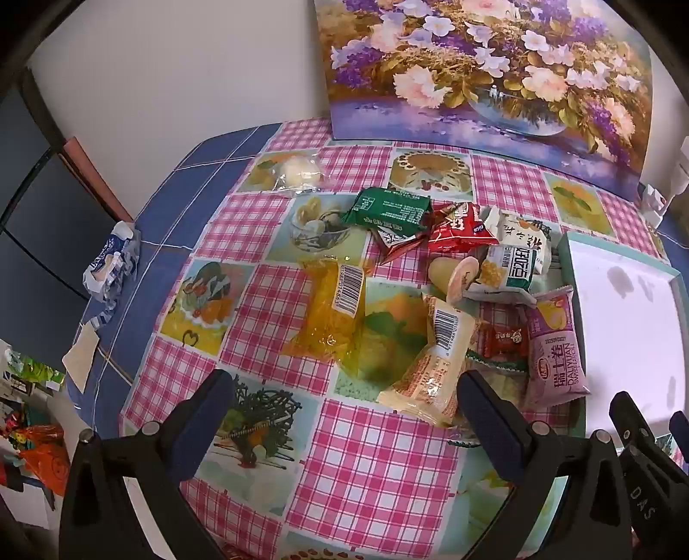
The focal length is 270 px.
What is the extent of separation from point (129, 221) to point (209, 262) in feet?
4.526

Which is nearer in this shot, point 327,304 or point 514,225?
point 327,304

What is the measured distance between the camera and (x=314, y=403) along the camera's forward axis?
21.9 cm

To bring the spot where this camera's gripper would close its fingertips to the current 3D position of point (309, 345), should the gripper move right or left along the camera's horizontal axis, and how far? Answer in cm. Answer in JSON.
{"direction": "left", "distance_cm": 2.7}

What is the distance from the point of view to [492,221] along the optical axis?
0.849 feet

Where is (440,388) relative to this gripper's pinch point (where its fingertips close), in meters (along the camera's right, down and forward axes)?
(0.069, 0.031, 0.041)

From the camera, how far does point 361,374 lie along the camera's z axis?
224 millimetres

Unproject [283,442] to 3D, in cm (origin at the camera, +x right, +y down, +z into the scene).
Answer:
(-5.3, 13.0, 20.5)

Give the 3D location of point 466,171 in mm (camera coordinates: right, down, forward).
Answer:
(178, -180, 322)

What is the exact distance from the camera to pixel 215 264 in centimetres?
32.4

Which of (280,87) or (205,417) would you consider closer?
(205,417)

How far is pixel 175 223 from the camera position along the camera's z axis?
0.403 m

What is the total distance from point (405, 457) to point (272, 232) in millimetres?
296

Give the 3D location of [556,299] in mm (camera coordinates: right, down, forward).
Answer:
(193, 3, 182)

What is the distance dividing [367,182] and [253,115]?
0.415 m

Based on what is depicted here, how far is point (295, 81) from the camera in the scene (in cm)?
41.9

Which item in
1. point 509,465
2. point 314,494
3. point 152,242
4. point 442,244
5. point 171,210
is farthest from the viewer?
point 171,210

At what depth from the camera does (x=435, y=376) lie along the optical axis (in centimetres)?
17.4

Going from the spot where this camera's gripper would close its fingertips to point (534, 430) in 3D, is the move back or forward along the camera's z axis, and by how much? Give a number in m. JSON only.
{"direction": "back", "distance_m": 0.073}

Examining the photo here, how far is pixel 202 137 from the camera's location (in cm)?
58.6

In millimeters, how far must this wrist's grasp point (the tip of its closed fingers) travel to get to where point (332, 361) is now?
108

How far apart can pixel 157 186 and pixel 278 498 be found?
3.744 ft

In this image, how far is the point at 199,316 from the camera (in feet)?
0.948

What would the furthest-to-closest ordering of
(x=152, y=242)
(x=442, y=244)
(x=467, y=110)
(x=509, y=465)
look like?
(x=152, y=242)
(x=467, y=110)
(x=442, y=244)
(x=509, y=465)

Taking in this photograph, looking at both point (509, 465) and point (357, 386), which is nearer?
point (509, 465)

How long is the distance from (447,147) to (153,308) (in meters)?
0.518

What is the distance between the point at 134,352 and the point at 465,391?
0.398 m
